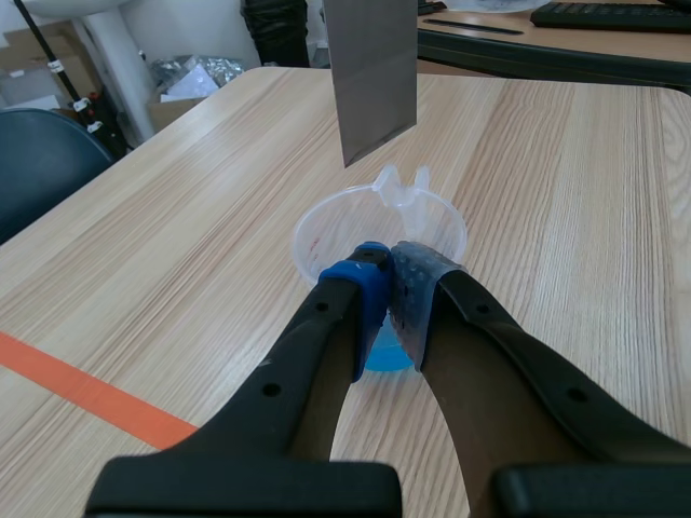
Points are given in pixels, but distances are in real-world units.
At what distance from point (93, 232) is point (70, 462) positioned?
236mm

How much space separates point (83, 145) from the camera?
1.646 feet

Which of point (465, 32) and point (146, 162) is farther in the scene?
point (465, 32)

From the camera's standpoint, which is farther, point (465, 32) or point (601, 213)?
point (465, 32)

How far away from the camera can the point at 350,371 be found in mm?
98

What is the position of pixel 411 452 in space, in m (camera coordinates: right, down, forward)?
(0.034, 0.101, 0.229)

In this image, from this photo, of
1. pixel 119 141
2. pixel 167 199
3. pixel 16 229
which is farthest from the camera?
pixel 119 141

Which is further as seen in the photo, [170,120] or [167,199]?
[170,120]

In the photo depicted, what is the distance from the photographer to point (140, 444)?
0.819ft

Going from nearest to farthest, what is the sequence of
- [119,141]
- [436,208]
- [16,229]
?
[436,208] → [16,229] → [119,141]

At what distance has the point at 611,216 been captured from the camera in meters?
0.34

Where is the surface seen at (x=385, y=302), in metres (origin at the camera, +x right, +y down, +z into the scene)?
(0.010, 0.010, 0.119)

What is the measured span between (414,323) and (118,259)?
0.35 meters

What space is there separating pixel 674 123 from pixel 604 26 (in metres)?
0.24

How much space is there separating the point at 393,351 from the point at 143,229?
0.29 meters

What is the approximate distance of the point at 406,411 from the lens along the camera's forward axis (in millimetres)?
245

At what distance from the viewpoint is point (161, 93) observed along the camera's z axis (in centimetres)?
203.9

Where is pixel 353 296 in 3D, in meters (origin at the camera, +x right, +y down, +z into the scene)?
(0.001, 0.006, 0.093)

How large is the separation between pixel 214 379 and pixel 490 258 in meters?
0.22

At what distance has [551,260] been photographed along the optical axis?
315 millimetres

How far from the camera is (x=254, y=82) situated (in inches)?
25.10

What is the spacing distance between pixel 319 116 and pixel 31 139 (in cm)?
33.0

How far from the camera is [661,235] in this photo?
321mm
